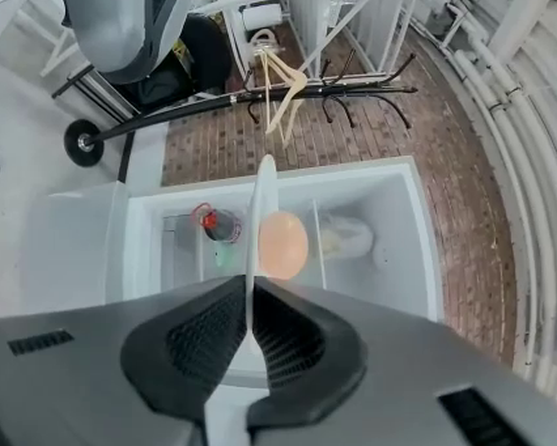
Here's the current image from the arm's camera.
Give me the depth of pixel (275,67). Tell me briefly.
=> About 67.9 cm from the camera.
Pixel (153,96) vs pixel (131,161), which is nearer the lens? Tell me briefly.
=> Pixel (153,96) is closer.
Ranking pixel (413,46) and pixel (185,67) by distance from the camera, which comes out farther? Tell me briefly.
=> Looks like pixel (413,46).
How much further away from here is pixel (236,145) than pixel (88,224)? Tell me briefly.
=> That's about 69.5 cm.
